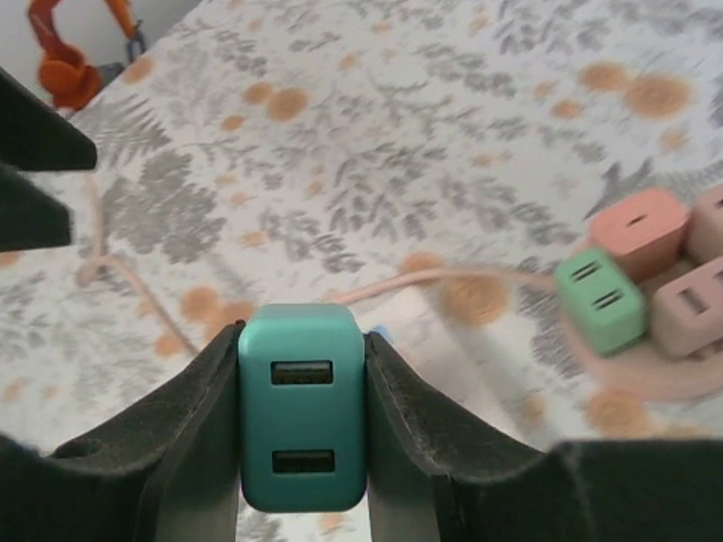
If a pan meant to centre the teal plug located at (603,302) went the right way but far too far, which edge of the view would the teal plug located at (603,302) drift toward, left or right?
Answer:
left
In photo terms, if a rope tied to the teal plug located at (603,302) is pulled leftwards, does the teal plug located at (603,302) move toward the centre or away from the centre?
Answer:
toward the centre
